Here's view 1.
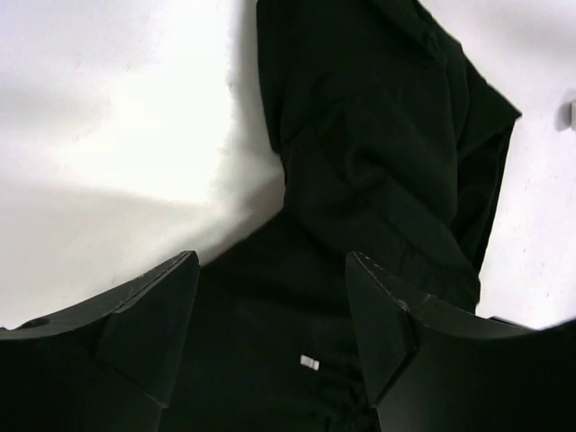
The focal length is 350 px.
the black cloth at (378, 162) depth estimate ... 8.3 inches.
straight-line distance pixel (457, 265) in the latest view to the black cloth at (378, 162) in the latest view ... 4.8 inches.
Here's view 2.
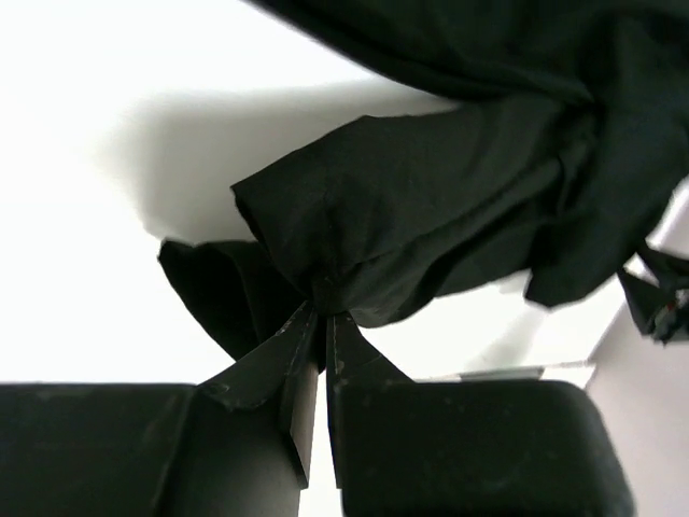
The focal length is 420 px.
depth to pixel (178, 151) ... 8.9 inches.
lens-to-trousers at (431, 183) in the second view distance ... 10.3 inches.
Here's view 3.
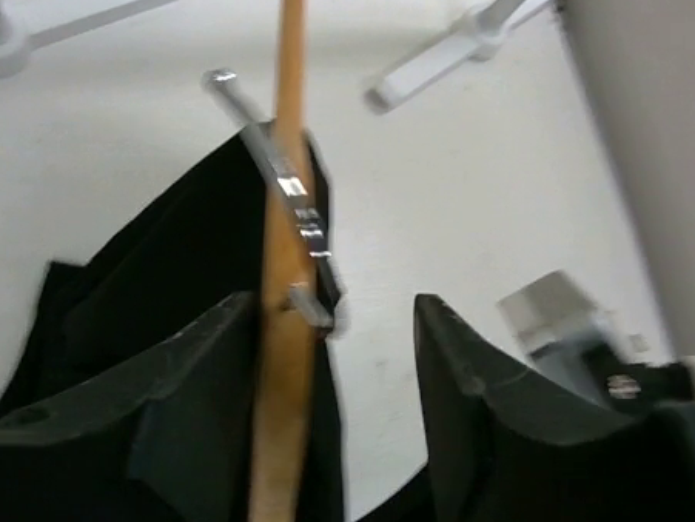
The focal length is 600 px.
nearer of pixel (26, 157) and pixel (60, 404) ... Pixel (60, 404).
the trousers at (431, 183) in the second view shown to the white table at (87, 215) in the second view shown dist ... 7.6 inches.
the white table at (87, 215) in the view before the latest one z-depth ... 8.5 inches.
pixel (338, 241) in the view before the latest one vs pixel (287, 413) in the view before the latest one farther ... Pixel (338, 241) in the view before the latest one.
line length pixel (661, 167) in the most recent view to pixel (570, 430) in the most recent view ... 30.5 inches.
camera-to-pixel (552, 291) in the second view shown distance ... 17.9 inches.
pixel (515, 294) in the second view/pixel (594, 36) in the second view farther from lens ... Pixel (515, 294) in the second view.
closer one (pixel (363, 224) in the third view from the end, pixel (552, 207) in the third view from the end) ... Pixel (363, 224) in the third view from the end.
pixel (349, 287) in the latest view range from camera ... 21.9 inches.
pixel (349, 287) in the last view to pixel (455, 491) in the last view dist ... 18.1 inches.
